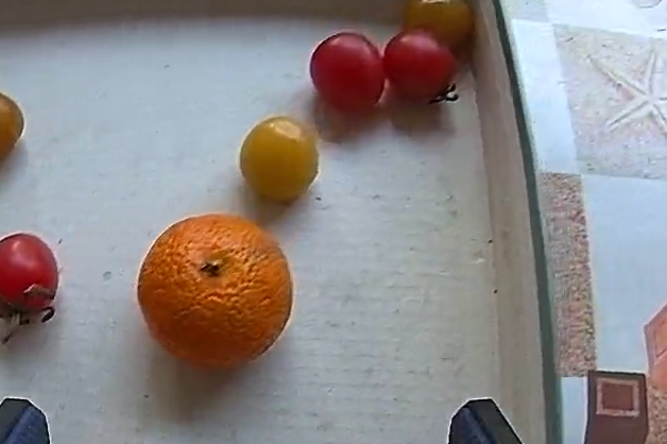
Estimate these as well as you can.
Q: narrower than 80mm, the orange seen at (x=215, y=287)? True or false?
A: true
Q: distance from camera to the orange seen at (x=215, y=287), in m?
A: 0.145
